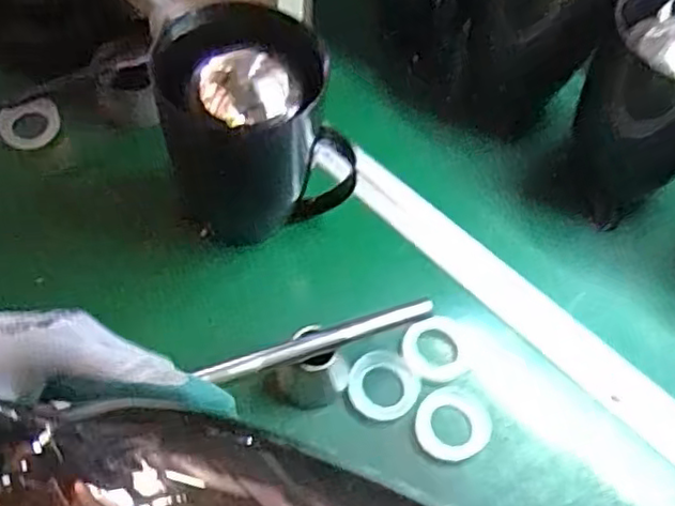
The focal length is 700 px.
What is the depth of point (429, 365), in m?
0.59
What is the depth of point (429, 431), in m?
0.57
